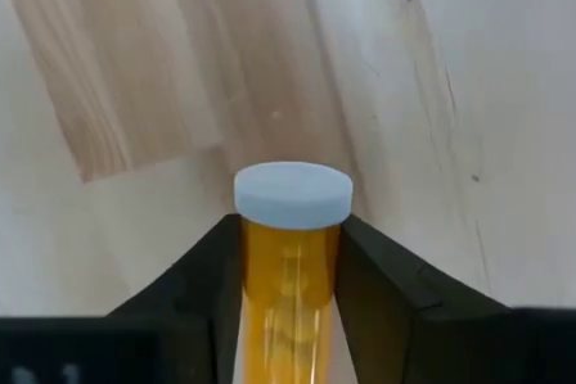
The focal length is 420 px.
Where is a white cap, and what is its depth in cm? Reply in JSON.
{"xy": [295, 194], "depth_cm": 9.3}
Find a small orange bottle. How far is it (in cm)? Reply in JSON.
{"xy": [291, 280], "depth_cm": 9.3}
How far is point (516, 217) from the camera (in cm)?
12.0
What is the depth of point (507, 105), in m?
0.112
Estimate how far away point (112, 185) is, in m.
0.124
